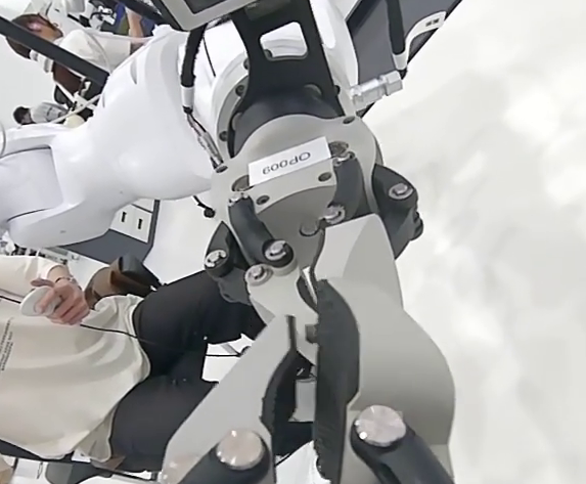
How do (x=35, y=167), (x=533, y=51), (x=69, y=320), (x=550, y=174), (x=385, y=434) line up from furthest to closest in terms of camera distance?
(x=69, y=320), (x=35, y=167), (x=533, y=51), (x=550, y=174), (x=385, y=434)

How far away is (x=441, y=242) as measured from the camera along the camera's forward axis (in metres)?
0.35

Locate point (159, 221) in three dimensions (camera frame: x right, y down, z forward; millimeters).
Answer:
(-777, -89, 2864)

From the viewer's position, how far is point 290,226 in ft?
0.65

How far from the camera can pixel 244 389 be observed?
97mm

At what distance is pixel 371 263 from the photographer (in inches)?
5.90

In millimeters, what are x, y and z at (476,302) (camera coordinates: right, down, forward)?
(114, 41, 302)

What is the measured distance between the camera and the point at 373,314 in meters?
0.11

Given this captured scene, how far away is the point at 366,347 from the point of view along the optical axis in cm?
10.0

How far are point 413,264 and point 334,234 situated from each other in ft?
0.73

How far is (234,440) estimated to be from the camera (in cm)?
8.2

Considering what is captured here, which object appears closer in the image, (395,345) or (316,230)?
(395,345)

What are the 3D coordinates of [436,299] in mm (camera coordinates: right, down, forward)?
(97, 43, 332)

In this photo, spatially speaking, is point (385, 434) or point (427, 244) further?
point (427, 244)

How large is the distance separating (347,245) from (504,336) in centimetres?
17.5

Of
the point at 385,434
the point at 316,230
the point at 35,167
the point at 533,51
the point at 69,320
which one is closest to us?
the point at 385,434

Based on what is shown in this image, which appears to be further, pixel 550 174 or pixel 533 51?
pixel 533 51

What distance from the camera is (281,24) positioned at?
8.76 inches

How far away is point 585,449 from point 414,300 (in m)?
0.15

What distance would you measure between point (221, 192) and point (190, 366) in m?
0.87

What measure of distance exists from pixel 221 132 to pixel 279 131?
5.4 cm

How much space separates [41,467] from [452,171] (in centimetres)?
97.5

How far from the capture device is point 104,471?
38.11 inches
